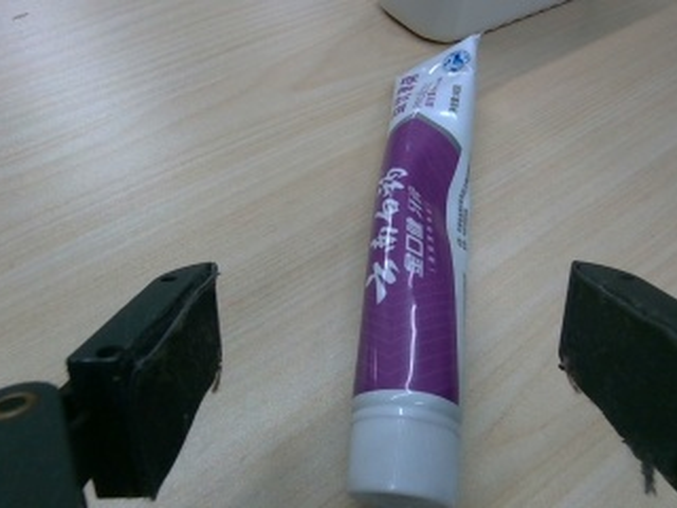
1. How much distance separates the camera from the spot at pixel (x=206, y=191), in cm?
18.8 cm
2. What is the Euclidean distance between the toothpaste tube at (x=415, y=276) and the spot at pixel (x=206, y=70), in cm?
17.0 cm
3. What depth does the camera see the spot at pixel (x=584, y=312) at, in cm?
8.7 cm
